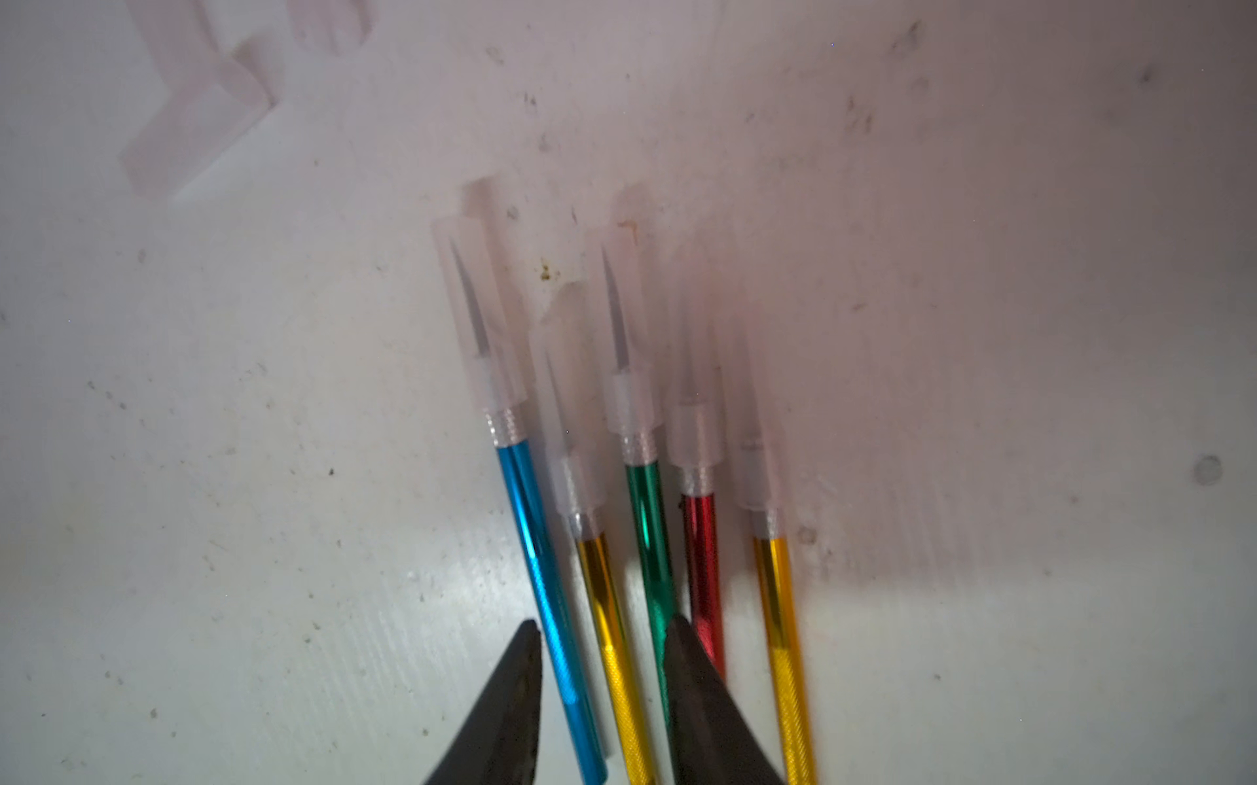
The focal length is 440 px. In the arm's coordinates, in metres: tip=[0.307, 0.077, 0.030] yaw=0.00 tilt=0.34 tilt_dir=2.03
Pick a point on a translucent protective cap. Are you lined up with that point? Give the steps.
Translucent protective cap: pixel (696, 443)
Where the gripper would land: (621, 589)
Gap right in the picture ≈ 0.017 m
Gap up in the picture ≈ 0.038 m
Picture right, in the arm's axes = (cos(yaw), sin(yaw)) = (cos(0.00), sin(0.00)) = (1.000, 0.000)
Picture up, in the arm's axes = (-sin(yaw), cos(yaw)) = (0.000, 1.000)
Move = gap right × picture right + gap up × picture up = 0.017 × (1.000, 0.000) + 0.038 × (0.000, 1.000) = (0.017, 0.038) m
Target = tip + move = (0.307, 0.077) + (0.017, 0.038) = (0.324, 0.115) m
Length of the move = √(0.017² + 0.038²) = 0.042 m
Lined up (within 0.02 m)? 0.042 ≥ 0.02, so no
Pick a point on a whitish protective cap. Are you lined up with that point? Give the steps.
Whitish protective cap: pixel (491, 364)
Where the gripper would land: (621, 589)
Gap right in the picture ≈ -0.034 m
Gap up in the picture ≈ 0.053 m
Picture right, in the arm's axes = (cos(yaw), sin(yaw)) = (cos(0.00), sin(0.00)) = (1.000, 0.000)
Picture up, in the arm's axes = (-sin(yaw), cos(yaw)) = (0.000, 1.000)
Move = gap right × picture right + gap up × picture up = -0.034 × (1.000, 0.000) + 0.053 × (0.000, 1.000) = (-0.034, 0.053) m
Target = tip + move = (0.307, 0.077) + (-0.034, 0.053) = (0.273, 0.130) m
Length of the move = √((-0.034)² + 0.053²) = 0.063 m
Lined up (within 0.02 m)? 0.063 ≥ 0.02, so no
